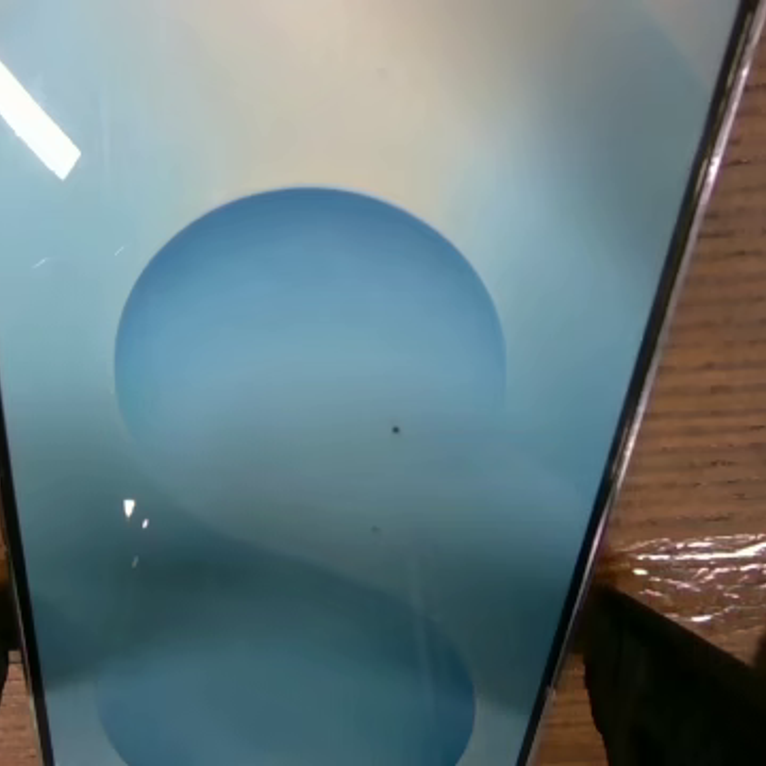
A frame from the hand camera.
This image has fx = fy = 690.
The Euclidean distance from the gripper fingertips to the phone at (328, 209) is 5.8 centimetres.
